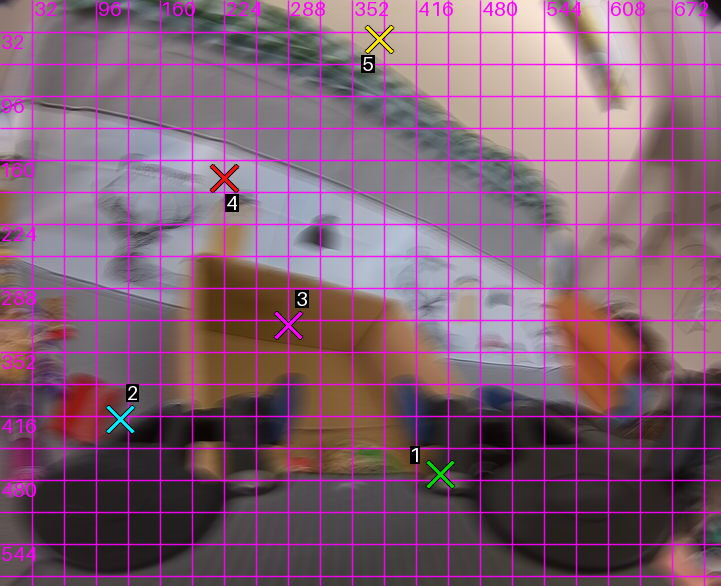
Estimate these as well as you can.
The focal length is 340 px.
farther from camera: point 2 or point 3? Point 3.
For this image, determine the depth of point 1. ~6.2 cm.
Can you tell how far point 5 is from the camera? ~63.4 cm.
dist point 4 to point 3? ~28.9 cm.
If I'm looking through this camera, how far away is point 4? ~51.1 cm.
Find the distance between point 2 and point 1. ~31.0 cm.
